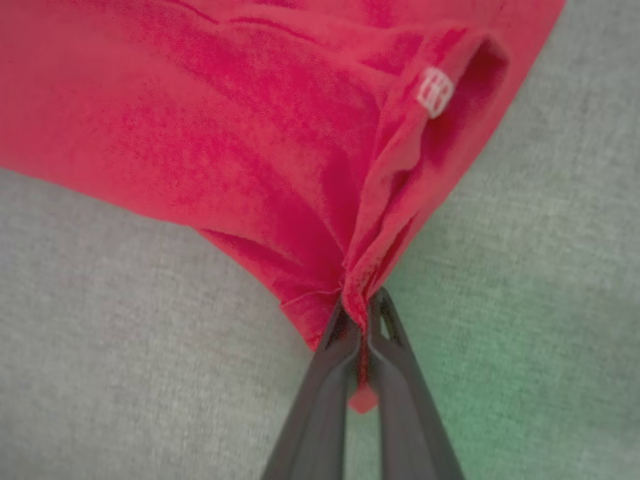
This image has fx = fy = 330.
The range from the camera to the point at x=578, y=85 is 0.092 m.
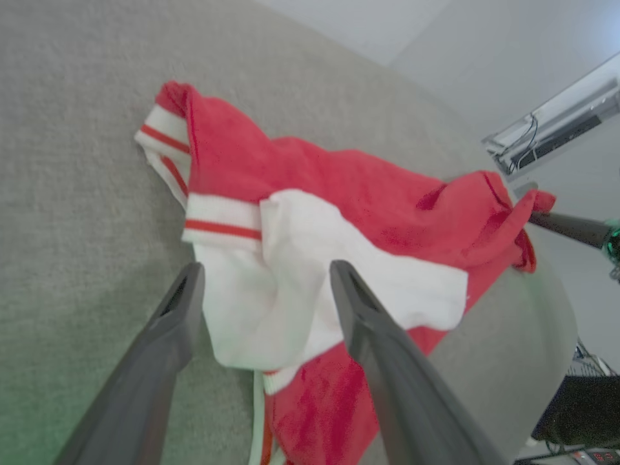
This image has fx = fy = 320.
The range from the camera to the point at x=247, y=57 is 0.215 m.
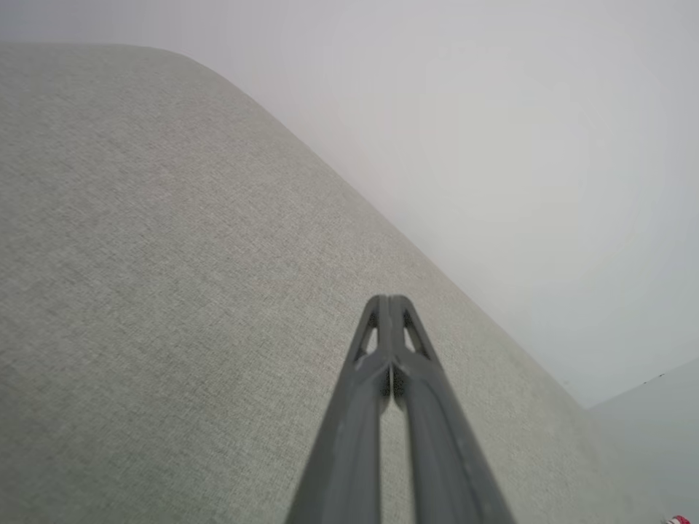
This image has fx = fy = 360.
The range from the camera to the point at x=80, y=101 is 0.281 m.
